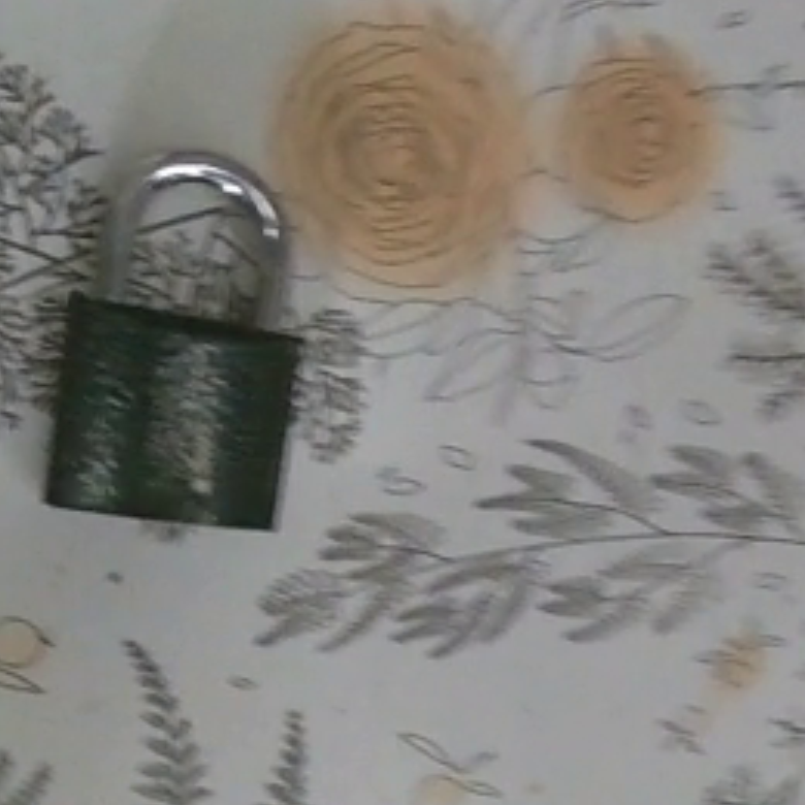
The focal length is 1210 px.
Is the dark padlock narrow enough to go between the gripper's fingers at their full opening of 0.6 inches?
=> No.
Assuming the camera doesn't move, which way should the dark padlock be pushed sideways so it sits in the horizontal centre of the image?
=> Right.
